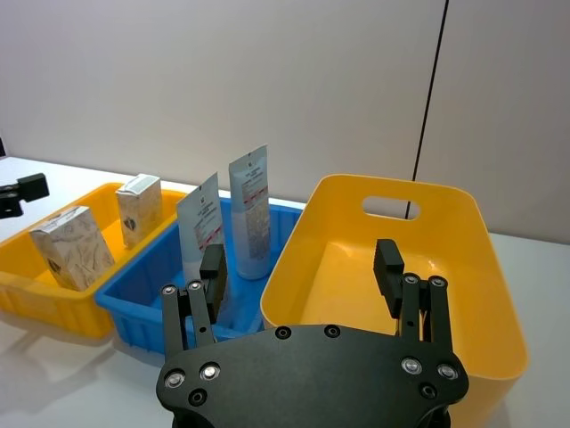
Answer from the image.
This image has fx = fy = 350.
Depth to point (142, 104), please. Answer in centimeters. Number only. 67.0
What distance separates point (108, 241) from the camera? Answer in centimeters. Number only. 53.5
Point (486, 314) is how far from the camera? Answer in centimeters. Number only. 32.7
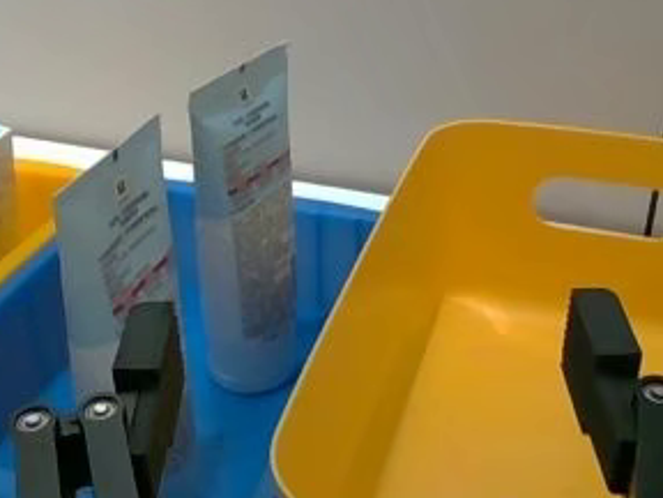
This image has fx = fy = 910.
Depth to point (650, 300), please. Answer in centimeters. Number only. 51.6
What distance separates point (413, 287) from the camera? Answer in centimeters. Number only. 49.2
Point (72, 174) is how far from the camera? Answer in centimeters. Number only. 53.5
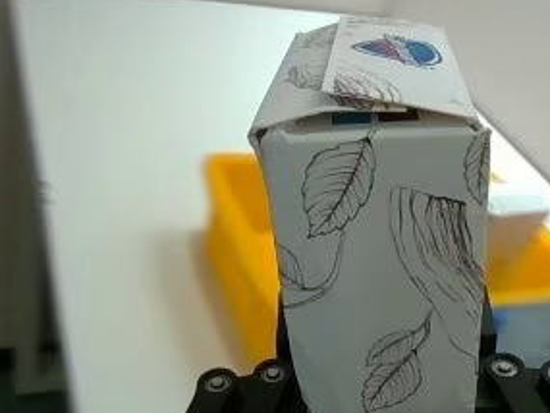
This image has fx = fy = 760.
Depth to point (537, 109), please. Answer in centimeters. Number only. 78.1
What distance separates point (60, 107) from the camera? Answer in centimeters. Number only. 71.4
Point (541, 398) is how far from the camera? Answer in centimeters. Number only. 14.4
